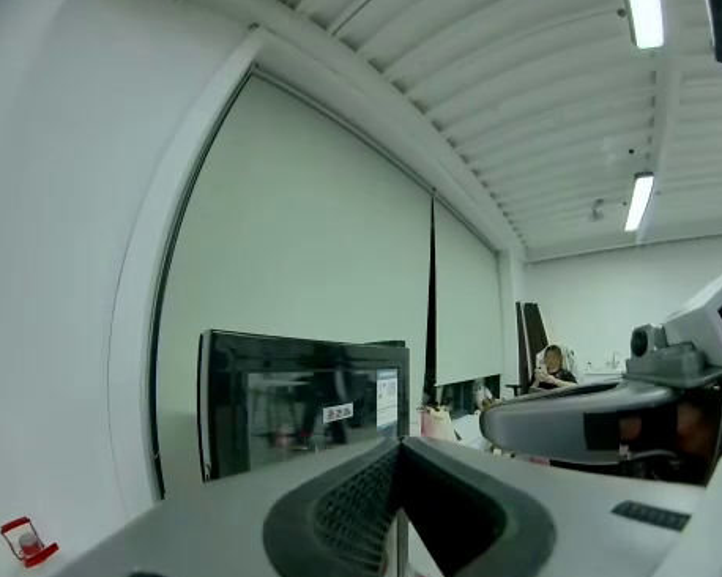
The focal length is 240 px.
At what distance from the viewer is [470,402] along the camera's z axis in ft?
7.714

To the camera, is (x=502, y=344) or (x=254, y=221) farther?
(x=502, y=344)

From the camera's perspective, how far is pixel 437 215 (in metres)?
2.266

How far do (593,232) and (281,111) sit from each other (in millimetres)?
4617

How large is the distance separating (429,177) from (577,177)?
1.827m

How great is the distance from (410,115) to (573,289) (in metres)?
3.902

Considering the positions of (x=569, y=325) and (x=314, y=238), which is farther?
(x=569, y=325)

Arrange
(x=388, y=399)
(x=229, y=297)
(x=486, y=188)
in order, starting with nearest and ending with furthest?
(x=388, y=399)
(x=229, y=297)
(x=486, y=188)

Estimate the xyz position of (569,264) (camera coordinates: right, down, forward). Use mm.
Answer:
(3760, -573, 3378)

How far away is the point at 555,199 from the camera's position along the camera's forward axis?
8.057 ft

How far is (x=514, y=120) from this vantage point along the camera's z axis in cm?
163.5

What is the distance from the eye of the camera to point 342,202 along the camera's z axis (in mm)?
1494

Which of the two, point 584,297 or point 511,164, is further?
point 584,297

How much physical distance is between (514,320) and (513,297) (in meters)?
0.367

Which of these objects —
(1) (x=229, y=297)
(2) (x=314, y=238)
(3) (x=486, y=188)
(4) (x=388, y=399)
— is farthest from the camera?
(3) (x=486, y=188)

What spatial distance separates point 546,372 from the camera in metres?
1.880

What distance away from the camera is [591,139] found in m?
1.481

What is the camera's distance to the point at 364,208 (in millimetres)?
1627

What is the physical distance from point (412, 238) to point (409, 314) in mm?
646

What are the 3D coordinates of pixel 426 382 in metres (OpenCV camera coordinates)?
(0.530, 0.776, 1.811)

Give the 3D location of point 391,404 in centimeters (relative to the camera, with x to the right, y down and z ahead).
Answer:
(5.9, 24.1, 45.5)

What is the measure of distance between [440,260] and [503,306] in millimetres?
1816

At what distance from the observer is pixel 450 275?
7.354 ft
